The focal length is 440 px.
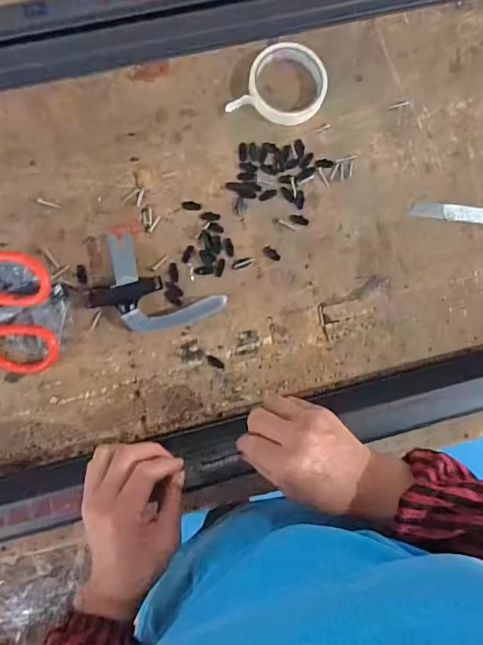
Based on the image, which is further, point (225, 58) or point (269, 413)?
point (225, 58)

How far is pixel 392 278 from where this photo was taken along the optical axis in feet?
1.771

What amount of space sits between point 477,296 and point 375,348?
145 millimetres

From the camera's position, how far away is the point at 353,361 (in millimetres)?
531

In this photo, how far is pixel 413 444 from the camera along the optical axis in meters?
0.529

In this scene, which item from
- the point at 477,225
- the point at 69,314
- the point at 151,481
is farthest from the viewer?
the point at 477,225

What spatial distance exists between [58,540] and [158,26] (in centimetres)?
60.7

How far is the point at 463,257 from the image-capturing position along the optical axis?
1.799 ft

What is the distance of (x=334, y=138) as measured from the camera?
543mm

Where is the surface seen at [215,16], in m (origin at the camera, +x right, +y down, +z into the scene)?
(-0.032, -0.365, 0.535)

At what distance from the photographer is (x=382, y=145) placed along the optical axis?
0.545 metres

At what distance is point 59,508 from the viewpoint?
0.432 m

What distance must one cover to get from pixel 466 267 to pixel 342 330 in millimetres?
174

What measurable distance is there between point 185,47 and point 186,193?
0.183 m

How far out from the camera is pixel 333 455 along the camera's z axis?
37.0cm

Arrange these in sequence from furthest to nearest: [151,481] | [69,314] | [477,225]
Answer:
[477,225] → [69,314] → [151,481]

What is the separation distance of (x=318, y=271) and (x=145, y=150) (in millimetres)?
252

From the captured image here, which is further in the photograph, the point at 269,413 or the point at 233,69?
the point at 233,69

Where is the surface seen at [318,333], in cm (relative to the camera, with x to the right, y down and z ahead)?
(9.2, 1.3, 53.1)

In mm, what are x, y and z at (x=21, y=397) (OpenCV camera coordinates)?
(-250, 85, 498)

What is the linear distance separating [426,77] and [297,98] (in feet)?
0.541

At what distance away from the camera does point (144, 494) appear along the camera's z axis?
1.222ft

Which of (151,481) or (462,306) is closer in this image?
(151,481)
